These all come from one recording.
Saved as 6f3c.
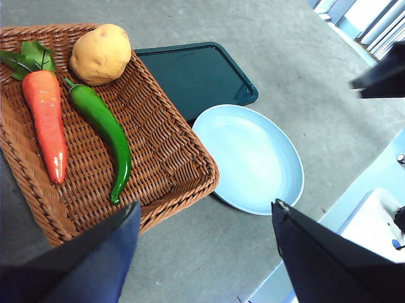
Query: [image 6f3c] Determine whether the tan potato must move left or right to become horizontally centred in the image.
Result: Right
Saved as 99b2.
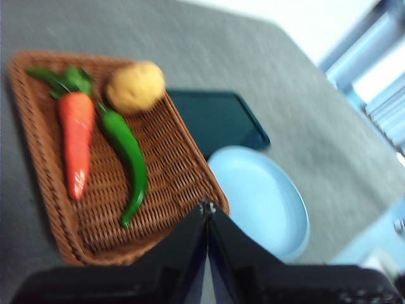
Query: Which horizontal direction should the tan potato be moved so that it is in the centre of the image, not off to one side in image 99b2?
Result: Right
